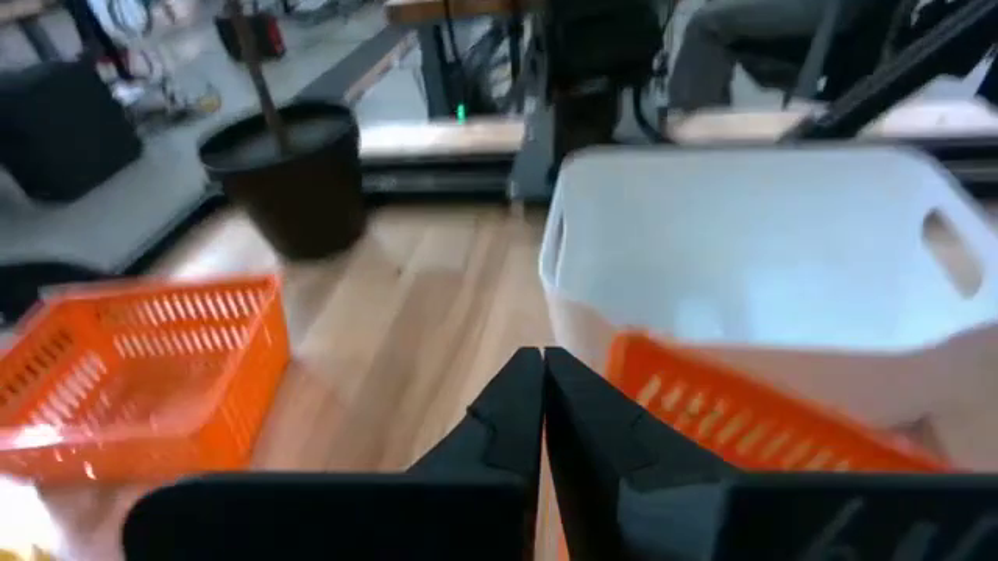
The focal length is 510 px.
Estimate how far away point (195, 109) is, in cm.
344.1
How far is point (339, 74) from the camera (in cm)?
341.1
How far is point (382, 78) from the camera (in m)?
3.272
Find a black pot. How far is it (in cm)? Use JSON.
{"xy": [289, 172], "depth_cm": 35.1}
